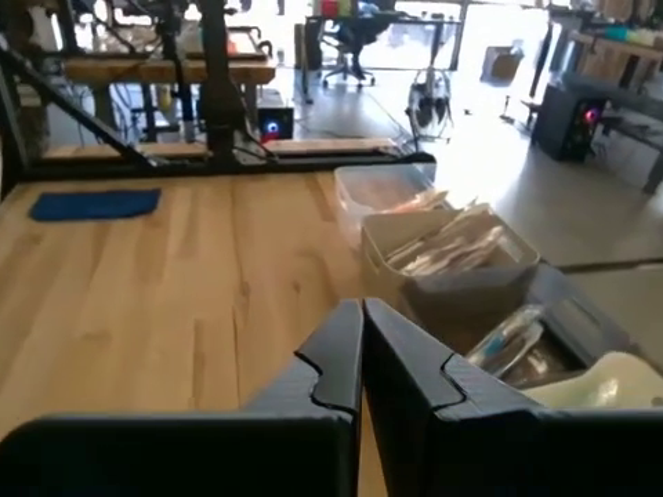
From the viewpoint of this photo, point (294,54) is 4.7m away.
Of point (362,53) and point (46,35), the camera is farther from point (362,53).
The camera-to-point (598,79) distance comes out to 3.4m.
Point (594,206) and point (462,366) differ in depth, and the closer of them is point (462,366).
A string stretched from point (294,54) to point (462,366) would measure 5.1m.
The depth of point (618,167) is 3.3m.
